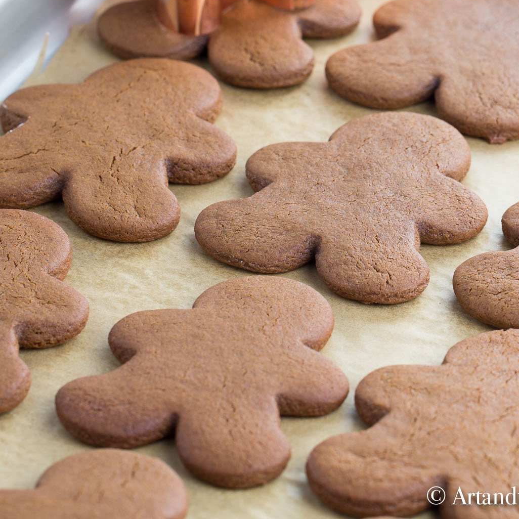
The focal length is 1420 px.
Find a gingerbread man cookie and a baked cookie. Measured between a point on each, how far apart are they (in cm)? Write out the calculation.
Gingerbread man cookie: pixel (215, 380), depth: about 35.8 cm
Baked cookie: pixel (351, 206), depth: about 41.2 cm
Offset in the image plane: about 5.5 cm
Depth offset = 41.2 - 35.8 = 5.4 cm
Total distance = sqrt(offset in the image plane^2 + depth offset^2) = sqrt(5.5^2 + 5.4^2) = 7.7 cm
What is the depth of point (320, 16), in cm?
49.7
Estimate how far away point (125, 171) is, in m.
0.422
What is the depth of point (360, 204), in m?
0.413
